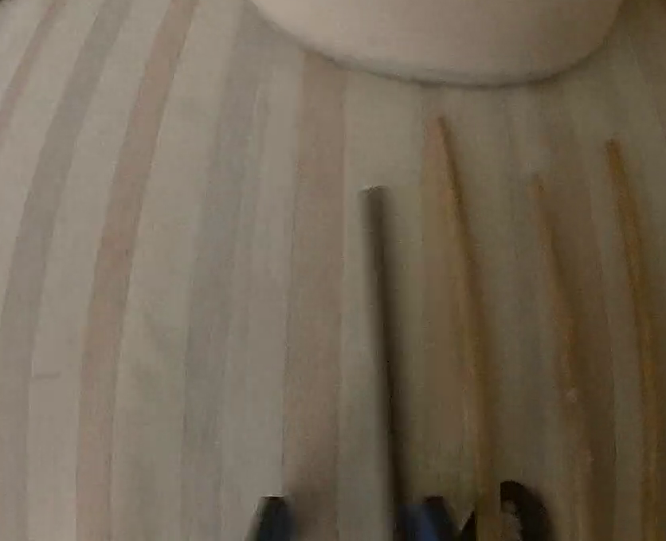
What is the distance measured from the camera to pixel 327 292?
128mm

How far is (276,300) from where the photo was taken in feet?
0.418

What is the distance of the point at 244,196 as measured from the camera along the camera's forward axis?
0.456 feet

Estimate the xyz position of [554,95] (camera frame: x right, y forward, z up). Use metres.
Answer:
(0.075, 0.152, 0.066)

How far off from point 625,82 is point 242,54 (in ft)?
0.466

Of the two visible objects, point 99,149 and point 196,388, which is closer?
point 196,388

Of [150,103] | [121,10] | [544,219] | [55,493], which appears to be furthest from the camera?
[121,10]

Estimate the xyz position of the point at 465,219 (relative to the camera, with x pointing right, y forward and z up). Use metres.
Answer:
(0.037, 0.135, 0.015)

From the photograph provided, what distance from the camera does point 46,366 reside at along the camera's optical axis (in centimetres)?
12.4

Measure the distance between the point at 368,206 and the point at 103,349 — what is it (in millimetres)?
84

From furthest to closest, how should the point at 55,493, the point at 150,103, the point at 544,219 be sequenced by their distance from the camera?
the point at 150,103 > the point at 544,219 > the point at 55,493

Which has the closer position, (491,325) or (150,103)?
(491,325)

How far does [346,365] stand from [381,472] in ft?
0.093

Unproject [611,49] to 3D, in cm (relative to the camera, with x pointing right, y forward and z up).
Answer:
(11.0, 16.3, 9.8)

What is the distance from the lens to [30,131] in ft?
0.512

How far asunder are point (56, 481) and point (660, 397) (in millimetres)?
177

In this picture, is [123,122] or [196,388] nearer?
[196,388]

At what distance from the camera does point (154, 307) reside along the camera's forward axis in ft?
0.421

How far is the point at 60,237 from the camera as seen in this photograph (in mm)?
138

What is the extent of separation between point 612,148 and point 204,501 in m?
0.167

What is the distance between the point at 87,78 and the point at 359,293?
0.137m

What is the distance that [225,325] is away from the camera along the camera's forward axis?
0.126 m

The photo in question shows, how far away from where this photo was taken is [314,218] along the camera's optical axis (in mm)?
136
